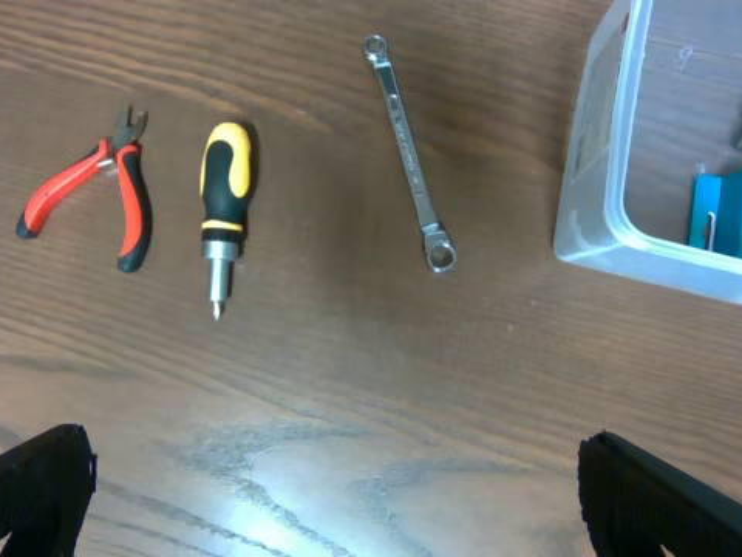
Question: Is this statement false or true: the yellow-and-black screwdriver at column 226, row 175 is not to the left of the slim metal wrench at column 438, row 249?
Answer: False.

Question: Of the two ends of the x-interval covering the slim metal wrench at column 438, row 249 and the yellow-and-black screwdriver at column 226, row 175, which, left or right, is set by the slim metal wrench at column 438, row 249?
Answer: Right.

